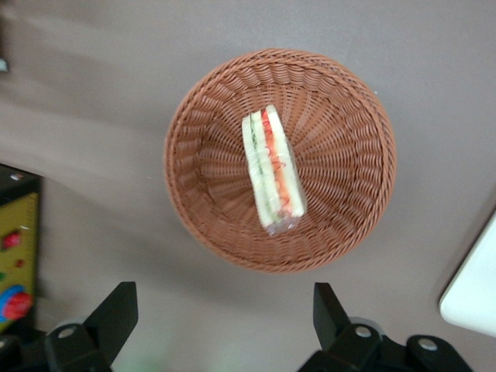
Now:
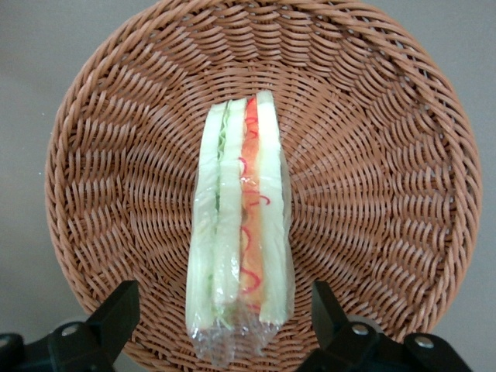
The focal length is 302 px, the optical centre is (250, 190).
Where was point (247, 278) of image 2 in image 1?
[283, 200]
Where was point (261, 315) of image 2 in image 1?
[292, 214]
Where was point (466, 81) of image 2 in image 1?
[384, 66]
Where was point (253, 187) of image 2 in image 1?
[276, 159]
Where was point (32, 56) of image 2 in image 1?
[131, 112]
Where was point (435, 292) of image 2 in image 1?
[380, 190]
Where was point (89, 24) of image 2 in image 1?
[159, 86]
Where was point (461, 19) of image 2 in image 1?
[372, 32]
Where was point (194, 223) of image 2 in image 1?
[253, 182]
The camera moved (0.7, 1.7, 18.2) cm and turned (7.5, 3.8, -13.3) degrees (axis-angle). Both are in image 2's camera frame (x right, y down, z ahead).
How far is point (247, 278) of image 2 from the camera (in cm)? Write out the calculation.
Match in image 1: (283, 200)
Lens distortion: small
Without the rotation = (283, 200) rotated by (-7.5, -3.8, 13.3) degrees = (256, 245)
Disparity in y = 245 − 278 = -33 px
Pixels from centre = 245 − 190 = 55 px
Depth = (focal length × move down − pixels from centre × move ahead) / disparity = (302 × 1.7 − 55 × 18.2) / (-33) = (513.4 − 1001) / (-33) = -487.6 / (-33) = 14.8 cm
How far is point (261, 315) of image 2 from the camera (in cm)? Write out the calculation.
Match in image 1: (292, 214)
Lens distortion: small
Without the rotation = (292, 214) rotated by (-7.5, -3.8, 13.3) degrees = (261, 261)
Disparity in y = 261 − 315 = -54 px
Pixels from centre = 261 − 190 = 71 px
Depth = (focal length × move down − pixels from centre × move ahead) / disparity = (302 × 1.7 − 71 × 18.2) / (-54) = (513.4 − 1292.2) / (-54) = -778.8 / (-54) = 14.4 cm
